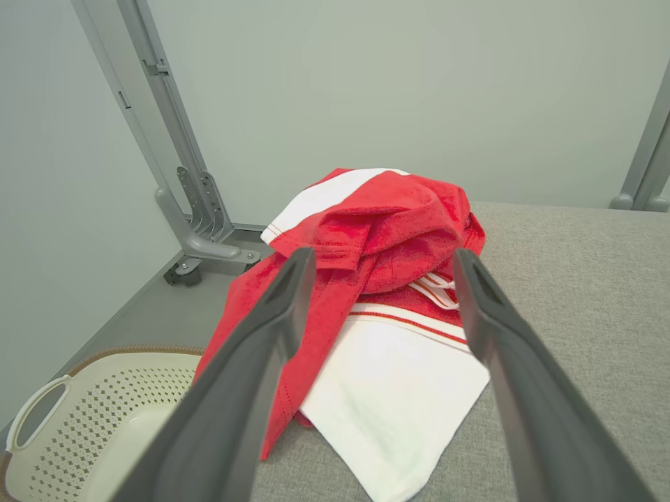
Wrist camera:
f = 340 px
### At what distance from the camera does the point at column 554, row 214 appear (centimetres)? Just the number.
38.7

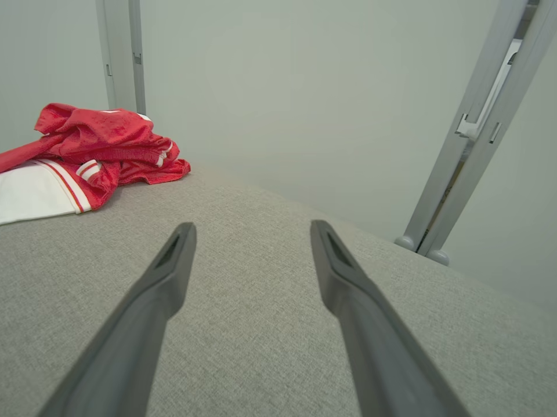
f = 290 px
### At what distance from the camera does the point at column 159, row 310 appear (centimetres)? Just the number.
7.2

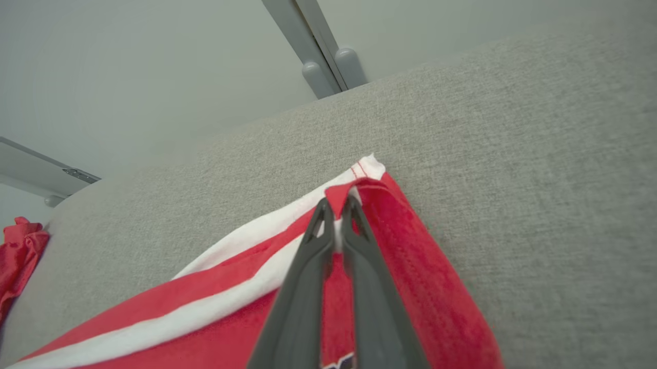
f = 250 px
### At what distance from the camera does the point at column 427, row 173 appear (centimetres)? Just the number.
14.9

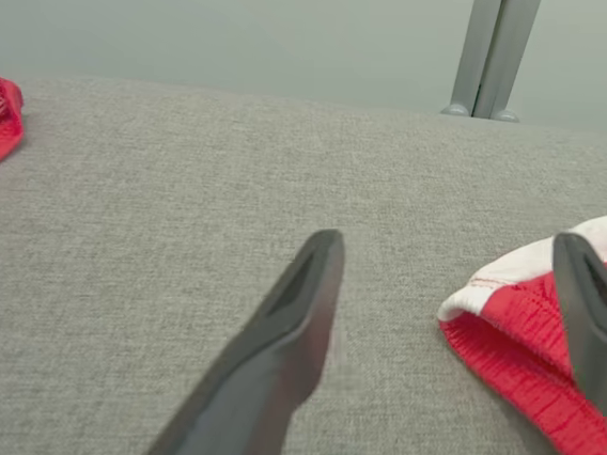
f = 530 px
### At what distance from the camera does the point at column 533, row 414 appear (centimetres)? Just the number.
14.9

